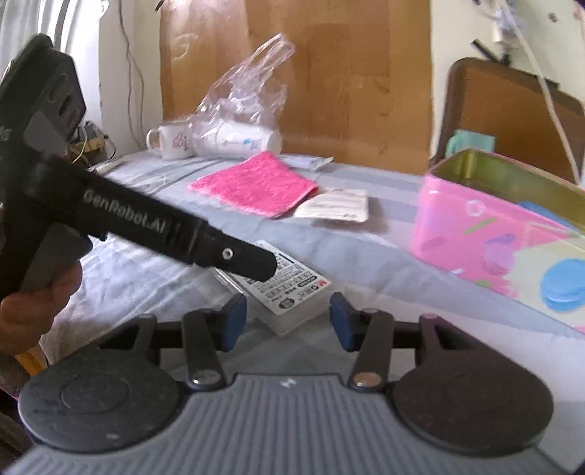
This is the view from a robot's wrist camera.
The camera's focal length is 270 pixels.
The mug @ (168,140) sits 22.2 inches from the camera.
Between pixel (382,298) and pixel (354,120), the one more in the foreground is pixel (382,298).
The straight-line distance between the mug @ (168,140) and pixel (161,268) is 17.6 inches.
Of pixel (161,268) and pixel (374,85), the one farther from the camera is pixel (374,85).
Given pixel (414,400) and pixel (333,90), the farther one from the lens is pixel (333,90).
